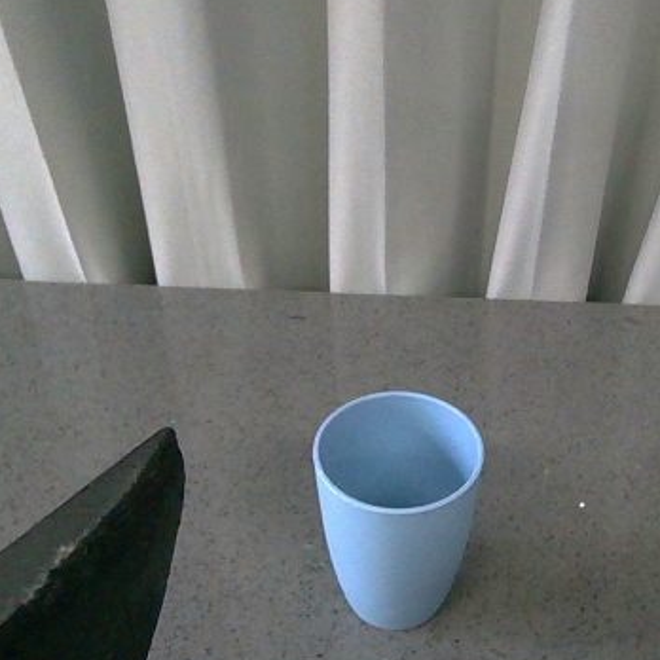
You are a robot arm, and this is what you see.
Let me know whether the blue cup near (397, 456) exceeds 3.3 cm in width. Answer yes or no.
yes

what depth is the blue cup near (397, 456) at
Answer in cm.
around 39.2 cm

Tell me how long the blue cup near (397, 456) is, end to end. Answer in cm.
around 11.7 cm

